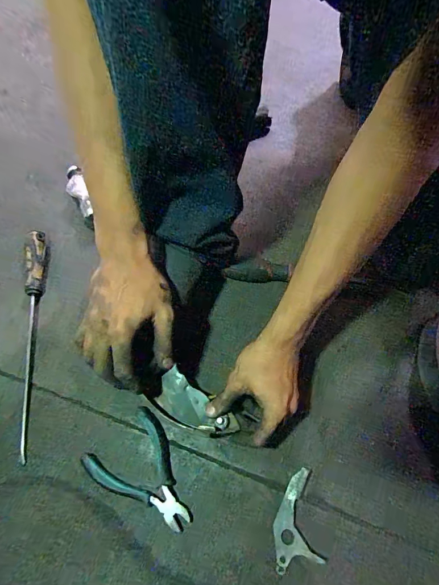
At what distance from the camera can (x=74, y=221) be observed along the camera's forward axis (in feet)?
1.984

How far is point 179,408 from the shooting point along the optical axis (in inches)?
16.44

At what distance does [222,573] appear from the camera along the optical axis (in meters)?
0.356

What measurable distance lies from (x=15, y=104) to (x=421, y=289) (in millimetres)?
887

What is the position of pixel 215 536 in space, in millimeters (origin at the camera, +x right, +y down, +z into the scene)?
(-5, 293, 375)

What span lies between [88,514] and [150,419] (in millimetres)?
132

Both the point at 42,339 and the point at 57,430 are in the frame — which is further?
the point at 42,339

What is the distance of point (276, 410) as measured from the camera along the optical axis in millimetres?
356

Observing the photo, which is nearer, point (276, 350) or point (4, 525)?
point (276, 350)

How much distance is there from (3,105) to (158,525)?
2.819 feet

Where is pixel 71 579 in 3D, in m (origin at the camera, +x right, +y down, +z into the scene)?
(-0.173, 0.336, 0.373)

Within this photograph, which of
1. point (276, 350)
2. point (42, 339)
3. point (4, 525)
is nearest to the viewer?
point (276, 350)

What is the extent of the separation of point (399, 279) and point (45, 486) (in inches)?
21.45

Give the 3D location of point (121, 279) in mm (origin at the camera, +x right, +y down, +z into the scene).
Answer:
(-102, -11, 370)

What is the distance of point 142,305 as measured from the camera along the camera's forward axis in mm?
372

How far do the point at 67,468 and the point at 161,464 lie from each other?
120 millimetres

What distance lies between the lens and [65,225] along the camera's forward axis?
1.988 feet

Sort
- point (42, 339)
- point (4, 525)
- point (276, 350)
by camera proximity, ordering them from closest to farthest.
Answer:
point (276, 350), point (4, 525), point (42, 339)

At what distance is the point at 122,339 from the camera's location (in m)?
0.358

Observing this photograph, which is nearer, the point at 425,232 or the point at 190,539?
the point at 190,539

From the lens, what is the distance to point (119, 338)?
0.357 m

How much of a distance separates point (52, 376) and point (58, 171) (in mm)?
397

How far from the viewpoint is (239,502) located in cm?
39.0
